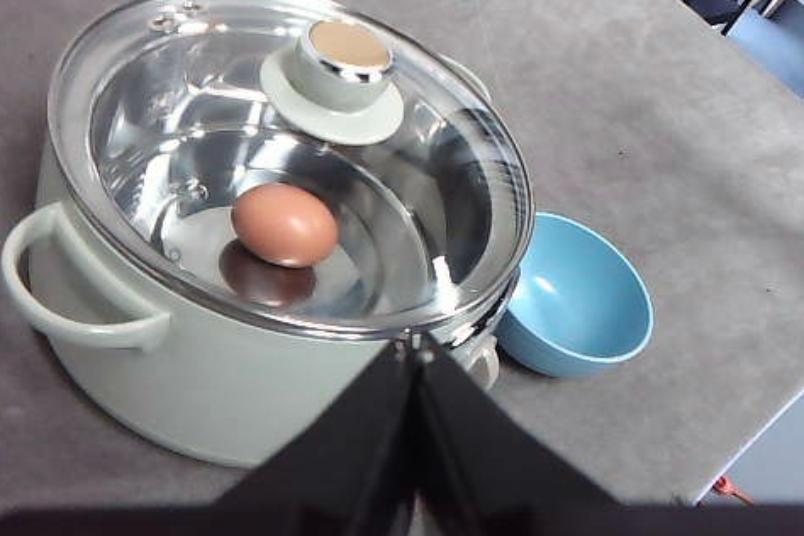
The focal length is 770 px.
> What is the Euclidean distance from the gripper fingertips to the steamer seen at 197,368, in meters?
0.208 m
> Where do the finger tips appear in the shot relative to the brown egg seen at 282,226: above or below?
below
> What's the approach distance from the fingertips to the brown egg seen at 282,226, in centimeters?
25.8 cm
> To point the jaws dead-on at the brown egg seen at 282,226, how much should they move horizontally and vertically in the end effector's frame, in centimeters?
6.8 cm to the left / 8.2 cm down
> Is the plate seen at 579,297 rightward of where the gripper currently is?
yes
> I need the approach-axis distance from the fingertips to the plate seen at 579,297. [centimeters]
36.7 cm
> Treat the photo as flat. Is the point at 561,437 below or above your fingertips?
below
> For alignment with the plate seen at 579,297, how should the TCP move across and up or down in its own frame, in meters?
0.116 m to the right / 0.180 m down
